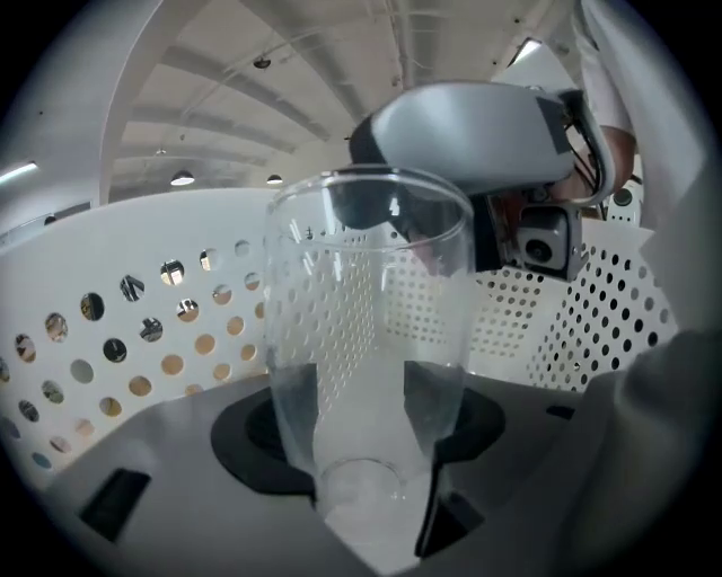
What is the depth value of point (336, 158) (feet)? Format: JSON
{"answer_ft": 16.1}
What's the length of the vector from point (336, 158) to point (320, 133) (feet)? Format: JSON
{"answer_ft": 3.2}
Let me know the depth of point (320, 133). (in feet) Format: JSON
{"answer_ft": 14.1}
